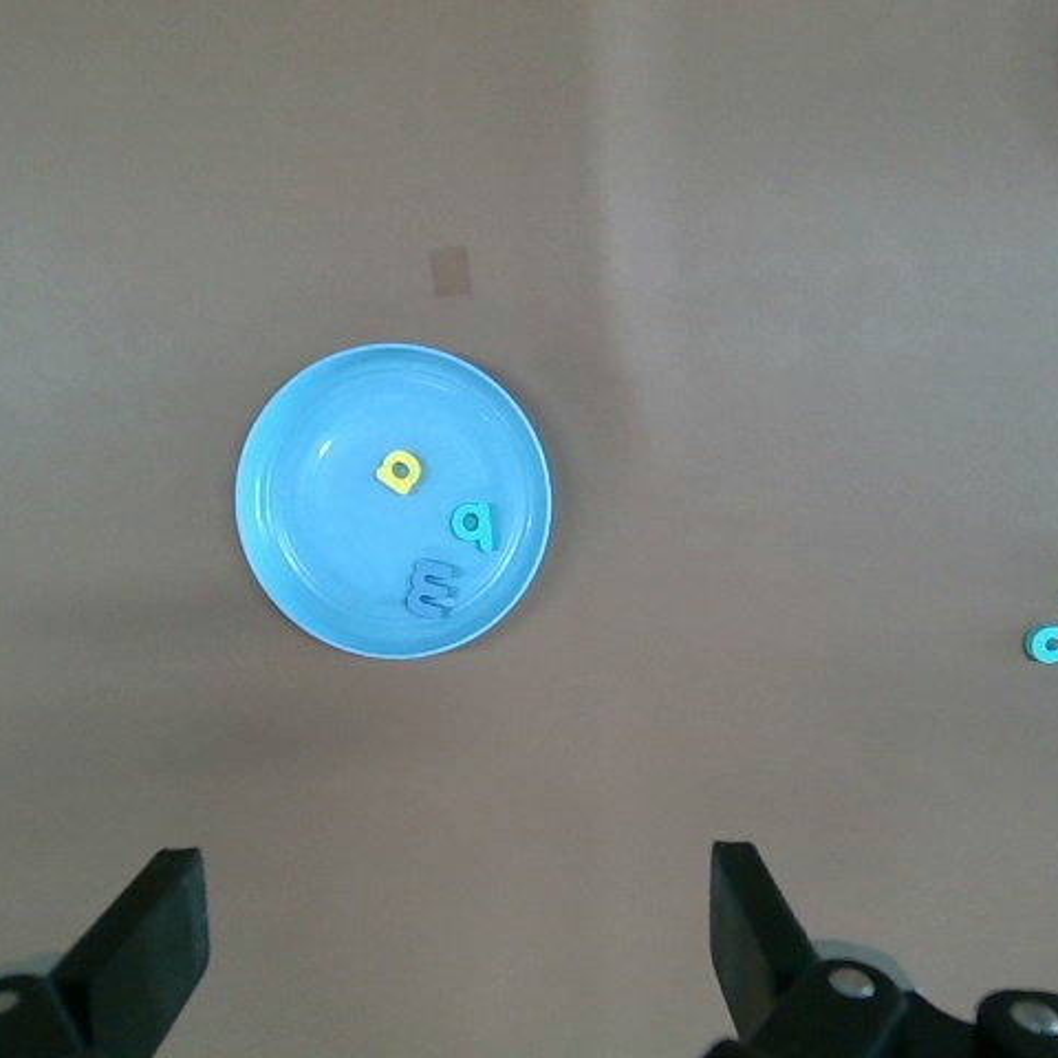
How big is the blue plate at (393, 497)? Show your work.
Real size ≈ 19.8 cm
Opposite edges: (393, 344), (393, 657)
Apparent size = 657 − 344 = 313 px
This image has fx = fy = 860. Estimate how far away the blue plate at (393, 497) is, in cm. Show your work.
Distance = focal length × real size ÷ apparent size = 860 × 19.8 ÷ 313 = 54.4 cm
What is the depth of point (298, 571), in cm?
55.5
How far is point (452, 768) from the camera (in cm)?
58.1
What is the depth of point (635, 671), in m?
0.573
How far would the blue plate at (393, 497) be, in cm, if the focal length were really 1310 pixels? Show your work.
Distance = focal length × real size ÷ apparent size = 1310 × 19.8 ÷ 313 = 82.9 cm
